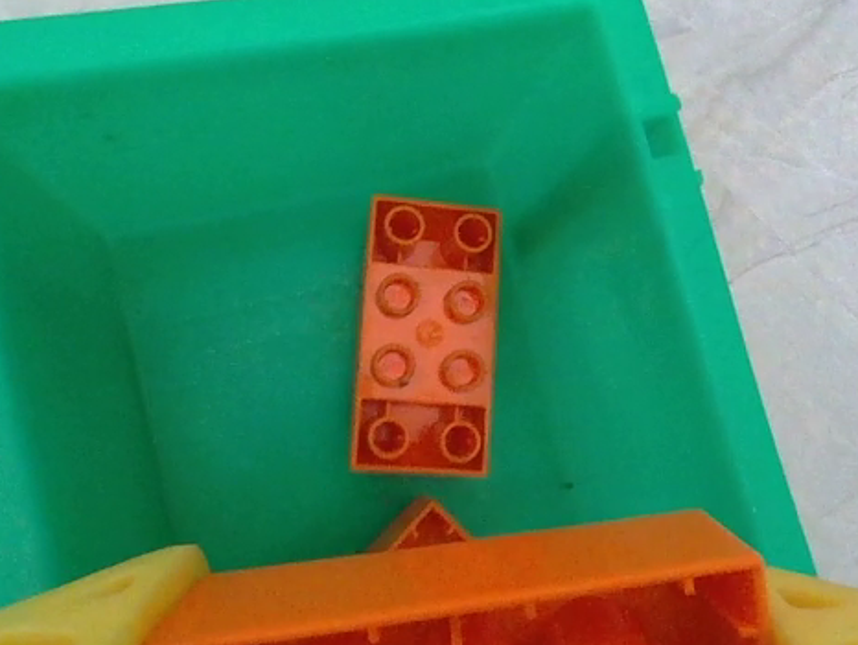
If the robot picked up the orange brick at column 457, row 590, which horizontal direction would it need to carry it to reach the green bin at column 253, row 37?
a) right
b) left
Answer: b
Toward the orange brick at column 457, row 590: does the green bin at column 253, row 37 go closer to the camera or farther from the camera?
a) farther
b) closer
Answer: b
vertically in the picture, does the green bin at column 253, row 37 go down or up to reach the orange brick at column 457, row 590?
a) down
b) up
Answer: a
